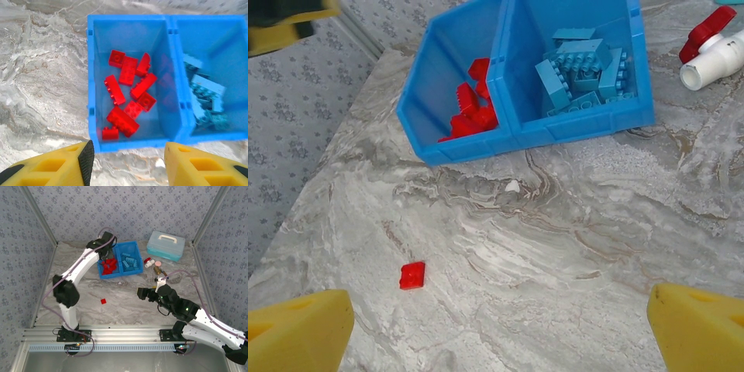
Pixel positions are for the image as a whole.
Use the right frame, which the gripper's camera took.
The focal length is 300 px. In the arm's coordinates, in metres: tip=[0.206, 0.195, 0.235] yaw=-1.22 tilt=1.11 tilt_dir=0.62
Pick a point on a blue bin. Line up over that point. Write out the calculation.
Blue bin: pixel (573, 127)
Spot straight below the gripper: (625, 357)
Error right in the image ≈ 0.006 m, after correcting for the viewing angle (in raw pixels, the point is left of the landing spot)
Error up in the image ≈ 0.223 m
Image right, in the arm's axes = (cos(yaw), sin(yaw)) = (cos(-1.22), sin(-1.22)) = (0.344, -0.939)
Image up, in the arm's axes = (-sin(yaw), cos(yaw)) = (0.939, 0.344)
Move = error right · image right + error up · image up = 0.006 · (0.344, -0.939) + 0.223 · (0.939, 0.344) = (0.211, 0.071) m
New position = tip + move = (0.206, 0.195) + (0.211, 0.071) = (0.417, 0.266) m
Distance to move = √(0.211² + 0.071²) = 0.223 m
Lined up to begin with (within 0.02 m)? 0.223 ≥ 0.02, so no
